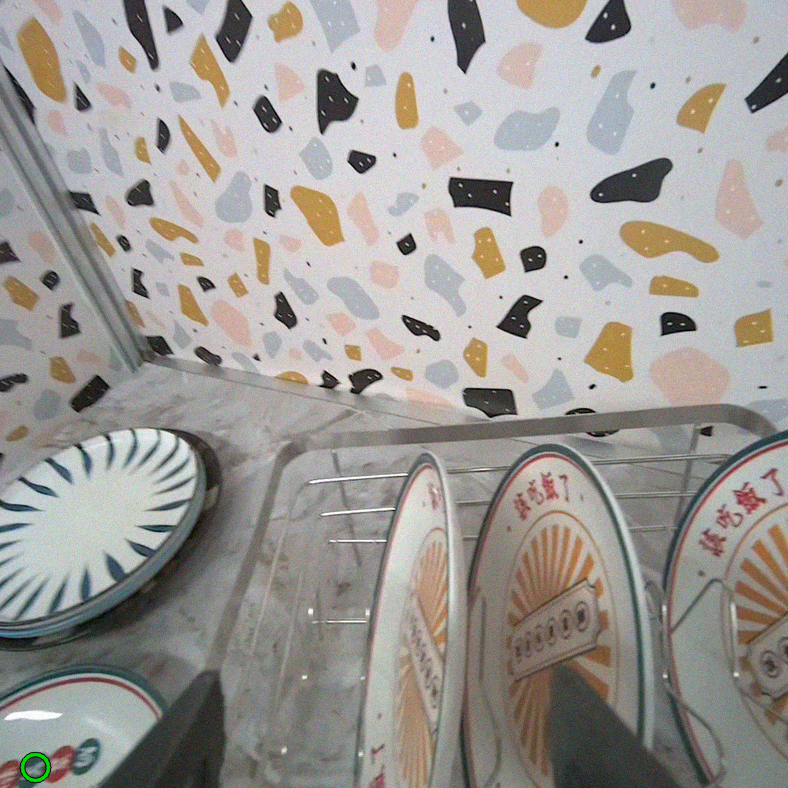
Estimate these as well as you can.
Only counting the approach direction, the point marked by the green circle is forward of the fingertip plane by 11.6 cm.
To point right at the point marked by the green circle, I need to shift 21.8 cm to the left and 22.7 cm down.
